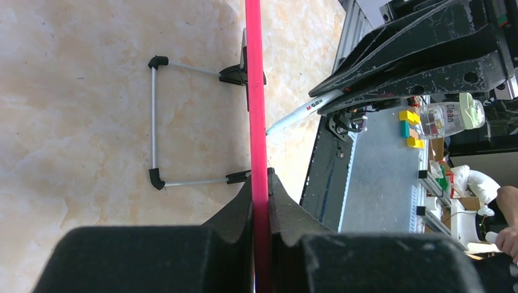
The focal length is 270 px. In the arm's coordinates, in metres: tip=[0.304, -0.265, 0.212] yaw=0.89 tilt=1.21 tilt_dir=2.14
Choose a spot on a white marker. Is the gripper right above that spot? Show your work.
White marker: pixel (321, 101)
Where the gripper would land: (152, 193)
Error right in the image ≈ 0.077 m
Error up in the image ≈ 0.074 m
Image right, in the arm's axes = (cos(yaw), sin(yaw)) = (cos(0.89), sin(0.89)) = (0.629, 0.777)
Image up, in the arm's axes = (-sin(yaw), cos(yaw)) = (-0.777, 0.629)
Move = error right × image right + error up × image up = 0.077 × (0.629, 0.777) + 0.074 × (-0.777, 0.629) = (-0.009, 0.106) m
Target = tip + move = (0.304, -0.265) + (-0.009, 0.106) = (0.295, -0.159) m
Distance to move = √((-0.009)² + 0.106²) = 0.106 m
Lined up (within 0.02 m)? 0.106 ≥ 0.02, so no
